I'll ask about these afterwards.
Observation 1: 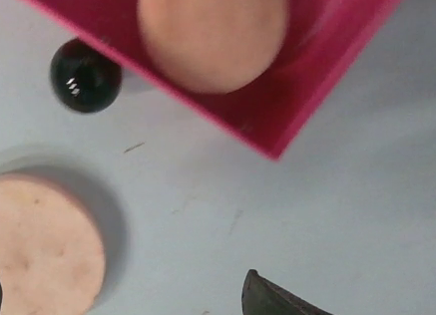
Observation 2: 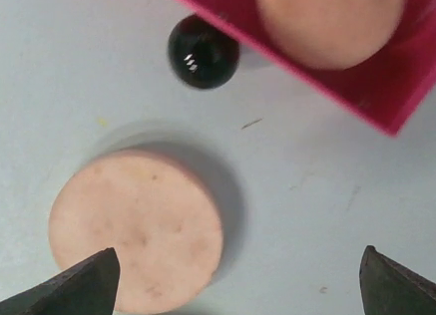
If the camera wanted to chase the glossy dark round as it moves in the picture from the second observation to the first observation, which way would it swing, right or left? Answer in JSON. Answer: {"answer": "left"}
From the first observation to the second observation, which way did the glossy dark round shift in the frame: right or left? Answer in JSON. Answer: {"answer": "right"}
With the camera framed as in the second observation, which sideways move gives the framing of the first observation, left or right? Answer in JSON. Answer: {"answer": "right"}
